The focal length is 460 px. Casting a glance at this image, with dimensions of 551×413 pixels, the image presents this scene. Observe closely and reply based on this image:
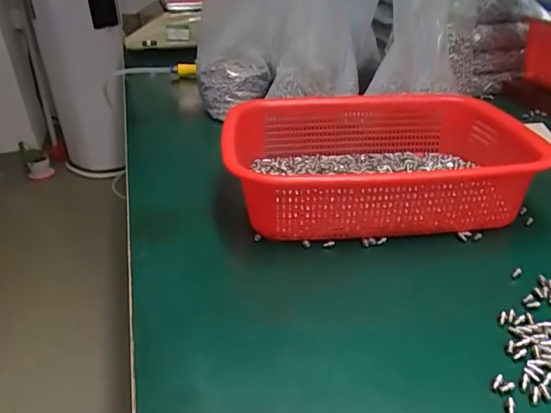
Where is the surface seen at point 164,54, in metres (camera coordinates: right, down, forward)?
(-0.290, -0.398, 1.223)

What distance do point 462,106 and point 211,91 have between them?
0.375 m

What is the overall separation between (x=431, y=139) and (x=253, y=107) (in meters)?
0.213

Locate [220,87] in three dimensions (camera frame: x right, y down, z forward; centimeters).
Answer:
(-8.2, -17.9, 69.8)

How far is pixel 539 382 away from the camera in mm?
261

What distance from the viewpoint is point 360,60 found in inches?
29.05

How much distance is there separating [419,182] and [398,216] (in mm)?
38

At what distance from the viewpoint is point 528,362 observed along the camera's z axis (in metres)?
0.275

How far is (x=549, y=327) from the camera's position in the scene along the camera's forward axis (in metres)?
0.298

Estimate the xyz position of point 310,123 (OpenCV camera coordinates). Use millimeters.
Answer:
(40, -96, 531)

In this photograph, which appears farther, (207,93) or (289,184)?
(207,93)

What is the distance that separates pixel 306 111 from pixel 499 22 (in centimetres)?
40.2

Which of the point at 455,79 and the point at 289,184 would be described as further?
the point at 455,79

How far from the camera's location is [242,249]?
403 mm

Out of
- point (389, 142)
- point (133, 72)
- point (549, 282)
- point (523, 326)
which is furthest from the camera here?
point (133, 72)

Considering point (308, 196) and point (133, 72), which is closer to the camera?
point (308, 196)

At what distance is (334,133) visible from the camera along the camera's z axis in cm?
53.7

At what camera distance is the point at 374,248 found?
1.302ft

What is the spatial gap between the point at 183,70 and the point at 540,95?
678mm

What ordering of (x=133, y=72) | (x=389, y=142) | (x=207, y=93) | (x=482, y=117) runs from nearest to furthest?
(x=482, y=117)
(x=389, y=142)
(x=207, y=93)
(x=133, y=72)

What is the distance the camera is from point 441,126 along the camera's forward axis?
20.73 inches

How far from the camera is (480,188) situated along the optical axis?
0.370m

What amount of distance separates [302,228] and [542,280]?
190 millimetres
